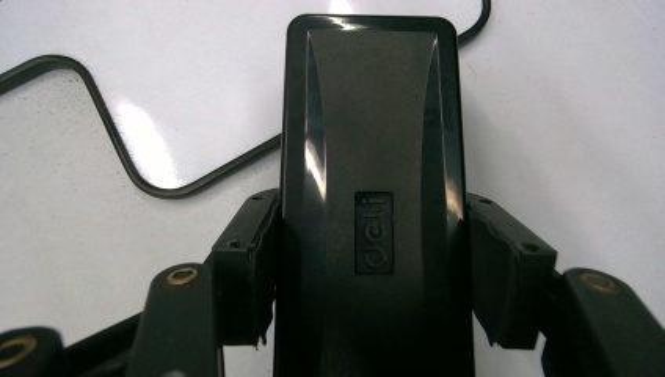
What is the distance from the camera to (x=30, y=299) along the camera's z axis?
0.125m

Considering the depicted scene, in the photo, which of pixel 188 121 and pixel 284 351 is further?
pixel 188 121

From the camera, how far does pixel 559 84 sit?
135 mm

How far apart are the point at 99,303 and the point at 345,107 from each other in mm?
116

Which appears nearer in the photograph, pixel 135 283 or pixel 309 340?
pixel 309 340

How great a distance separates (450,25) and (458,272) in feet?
0.197

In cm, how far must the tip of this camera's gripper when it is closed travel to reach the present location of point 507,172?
6.1

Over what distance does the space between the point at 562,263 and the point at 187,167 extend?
0.142m

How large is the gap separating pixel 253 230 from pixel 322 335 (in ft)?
0.093

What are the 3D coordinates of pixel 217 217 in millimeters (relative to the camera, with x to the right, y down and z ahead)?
(-43, 11, 128)

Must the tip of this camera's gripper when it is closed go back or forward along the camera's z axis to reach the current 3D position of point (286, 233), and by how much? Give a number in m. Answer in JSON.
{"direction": "back", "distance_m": 0.033}

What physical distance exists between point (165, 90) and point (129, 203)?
4.7 centimetres

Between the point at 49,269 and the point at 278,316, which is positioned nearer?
the point at 278,316

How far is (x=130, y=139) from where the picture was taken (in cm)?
13.4

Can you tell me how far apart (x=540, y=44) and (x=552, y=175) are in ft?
0.181

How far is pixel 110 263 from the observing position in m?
0.127

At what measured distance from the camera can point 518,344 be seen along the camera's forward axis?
66mm

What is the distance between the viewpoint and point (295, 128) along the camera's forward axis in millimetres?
81

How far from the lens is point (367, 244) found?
7.7 centimetres

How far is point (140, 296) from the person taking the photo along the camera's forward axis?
0.405 feet

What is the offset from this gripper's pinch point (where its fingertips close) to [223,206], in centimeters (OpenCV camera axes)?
(-5.0, 0.0, 1.6)

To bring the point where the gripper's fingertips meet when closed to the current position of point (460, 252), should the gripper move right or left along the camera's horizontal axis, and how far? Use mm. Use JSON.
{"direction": "right", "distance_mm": 21}

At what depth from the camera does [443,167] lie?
0.260 feet

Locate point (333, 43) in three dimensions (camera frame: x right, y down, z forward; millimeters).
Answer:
(0, -35, 83)

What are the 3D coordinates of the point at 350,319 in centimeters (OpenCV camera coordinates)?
(0.4, 2.9, 7.6)
